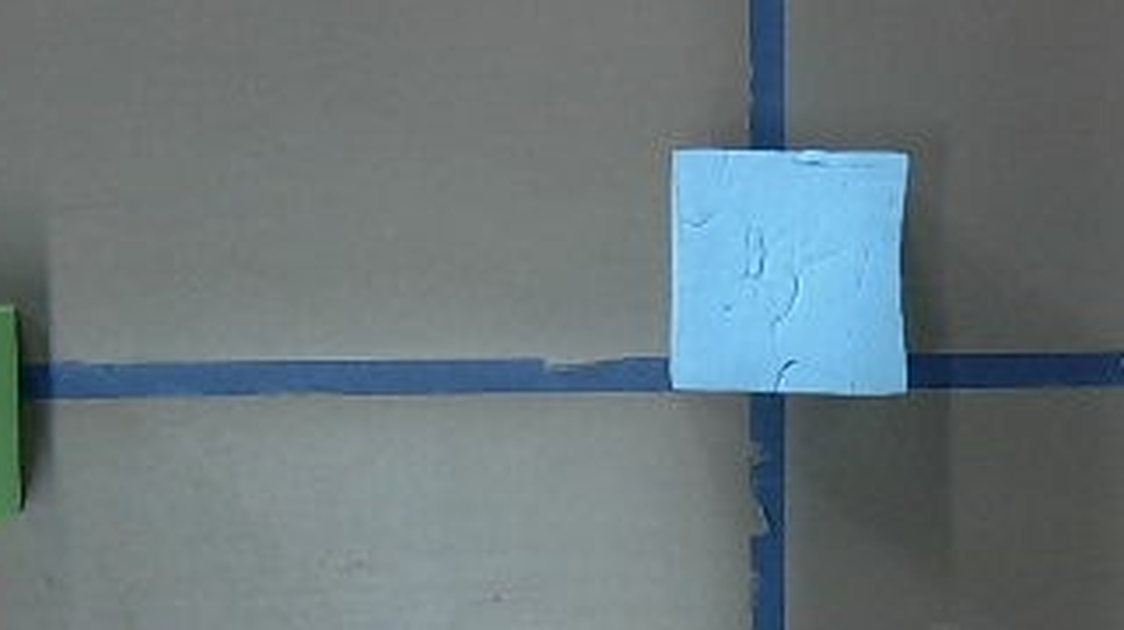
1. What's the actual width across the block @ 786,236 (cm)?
About 5.5 cm.
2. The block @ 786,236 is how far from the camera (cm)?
The camera is 39.9 cm from the block @ 786,236.
